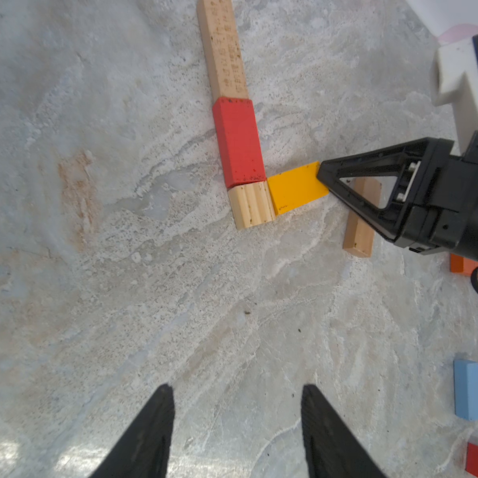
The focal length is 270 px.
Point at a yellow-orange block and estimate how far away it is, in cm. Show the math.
Position in the image: (297, 188)
Endpoints: (291, 170), (303, 205)
Apparent size = √((303 - 291)² + (205 - 170)²) = 37 px
Physical size ≈ 2.9 cm
Distance from the camera = focal length · physical size / apparent size = 270 · 2.9 / 37 = 21.2 cm
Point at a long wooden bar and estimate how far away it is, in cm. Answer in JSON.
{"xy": [222, 49], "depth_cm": 20.0}
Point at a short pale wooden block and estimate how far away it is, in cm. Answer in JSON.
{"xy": [250, 205], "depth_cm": 20.1}
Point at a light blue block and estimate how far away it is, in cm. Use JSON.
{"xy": [466, 389], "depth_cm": 31.8}
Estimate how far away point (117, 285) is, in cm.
16.8
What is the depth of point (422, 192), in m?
0.181
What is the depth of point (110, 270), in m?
0.167
